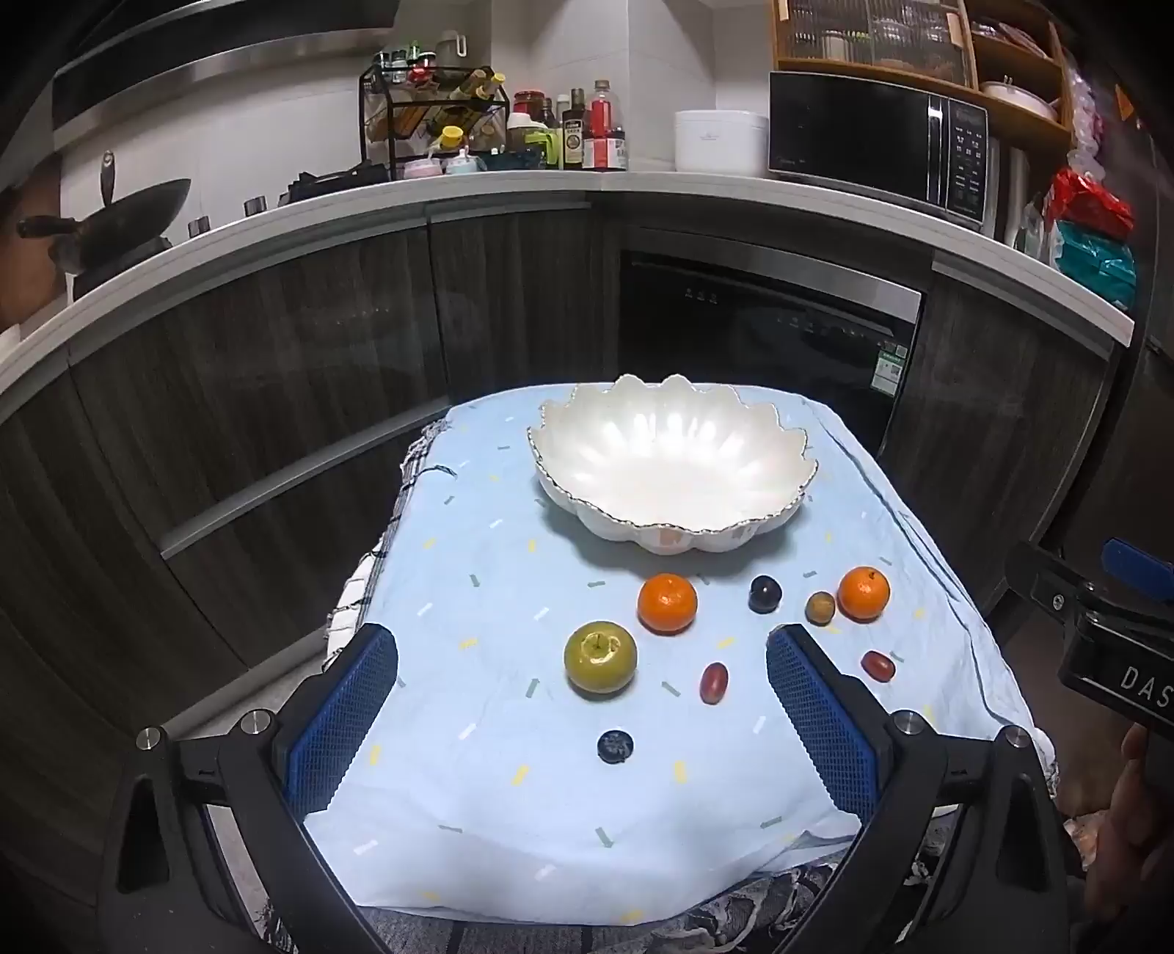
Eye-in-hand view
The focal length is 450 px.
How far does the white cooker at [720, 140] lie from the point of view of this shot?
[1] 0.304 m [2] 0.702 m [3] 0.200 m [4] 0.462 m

[2] 0.702 m

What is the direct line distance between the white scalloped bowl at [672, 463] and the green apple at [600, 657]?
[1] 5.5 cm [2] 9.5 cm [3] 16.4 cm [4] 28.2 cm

[4] 28.2 cm

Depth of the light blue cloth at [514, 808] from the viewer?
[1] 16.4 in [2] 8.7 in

[2] 8.7 in

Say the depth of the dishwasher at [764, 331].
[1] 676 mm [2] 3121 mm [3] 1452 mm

[1] 676 mm

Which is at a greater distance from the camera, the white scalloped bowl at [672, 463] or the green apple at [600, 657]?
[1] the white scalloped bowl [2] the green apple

[1] the white scalloped bowl

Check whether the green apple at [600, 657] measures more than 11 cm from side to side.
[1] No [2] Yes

[1] No

